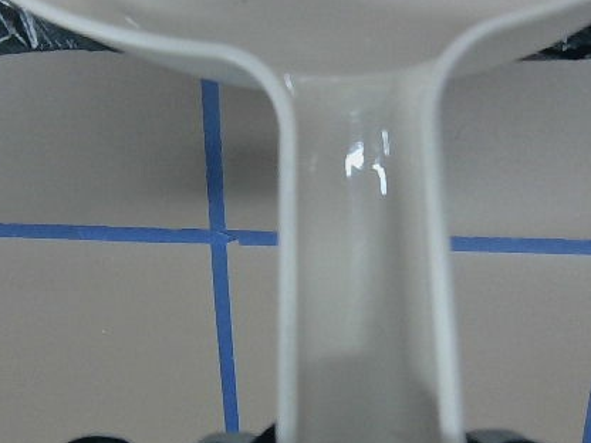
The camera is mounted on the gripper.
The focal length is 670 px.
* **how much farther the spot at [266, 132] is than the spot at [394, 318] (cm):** 24.2
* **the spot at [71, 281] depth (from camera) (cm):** 42.3
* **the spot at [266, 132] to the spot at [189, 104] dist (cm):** 4.6
